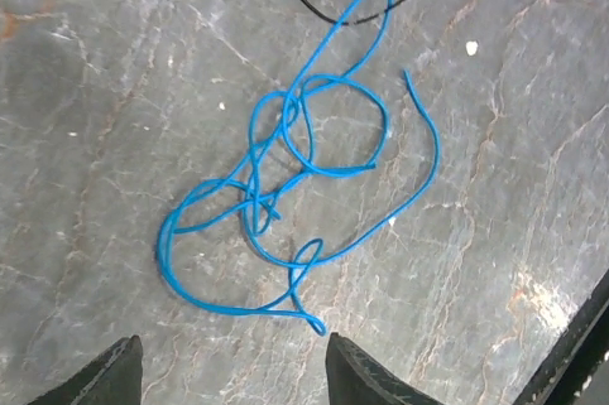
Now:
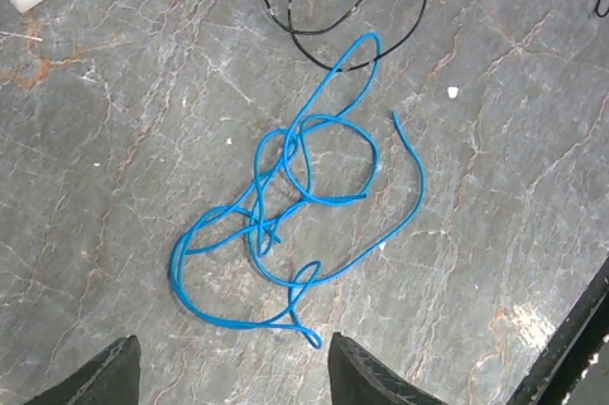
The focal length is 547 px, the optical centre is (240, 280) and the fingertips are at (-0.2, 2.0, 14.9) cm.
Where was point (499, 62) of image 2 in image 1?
[524, 13]
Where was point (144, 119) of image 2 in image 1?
[125, 81]
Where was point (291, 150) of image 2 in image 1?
[291, 115]
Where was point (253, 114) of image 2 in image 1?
[248, 74]
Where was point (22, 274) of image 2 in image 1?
out of view
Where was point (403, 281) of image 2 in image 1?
[415, 260]
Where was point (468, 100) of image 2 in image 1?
[488, 57]
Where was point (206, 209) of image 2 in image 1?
[197, 183]
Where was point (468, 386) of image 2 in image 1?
[483, 371]
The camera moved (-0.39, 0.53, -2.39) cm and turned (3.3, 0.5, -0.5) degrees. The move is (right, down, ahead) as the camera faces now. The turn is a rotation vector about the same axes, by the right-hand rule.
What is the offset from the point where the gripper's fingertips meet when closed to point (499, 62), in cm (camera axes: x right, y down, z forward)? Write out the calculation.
In image 1: (524, 13)
Lens distortion: small
Corrected for the turn = (524, 13) rotated by (-3.3, -0.5, 0.5) degrees = (513, 54)
Disparity in x = 513 - 499 = 14 px
Pixels from centre = 513 - 240 = 273 px
Depth = (focal length * move right - pixels from centre * move ahead) / disparity = (547 * (-0.39) - 273 * (-2.39)) / 14 = (-213.33 - (-652.47)) / 14 = 439.14 / 14 = 31.4 cm
Right of the camera ~ 15.0 cm
Down from the camera ~ -12.7 cm
Offset = (right, down, depth) - fingertips = (15.0, -12.7, 31.4) - (-0.2, 2.0, 14.9) = (15.2, -14.7, 16.5) cm
Is that point where the fingertips would close? no
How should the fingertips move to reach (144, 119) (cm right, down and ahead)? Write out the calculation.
In image 1: (125, 81)
Lens distortion: small
Corrected for the turn = (125, 81) rotated by (-3.3, -0.5, 0.5) degrees = (124, 115)
Disparity in x = 124 - 144 = -20 px
Pixels from centre = 124 - 240 = -116 px
Depth = (focal length * move right - pixels from centre * move ahead) / disparity = (547 * (-0.39) - (-116) * (-2.39)) / (-20) = (-213.33 - 277.24) / (-20) = -490.57 / (-20) = 24.5 cm
Right of the camera = (x - centre x) * depth / focal length = (144 - 240) * 24.5 / 547 = -4.3 cm
Down from the camera = (y - centre y) * depth / focal length = (119 - 280) * 24.5 / 547 = -7.2 cm
Offset = (right, down, depth) - fingertips = (-4.3, -7.2, 24.5) - (-0.2, 2.0, 14.9) = (-4.1, -9.2, 9.6) cm
Is that point where the fingertips would close? no
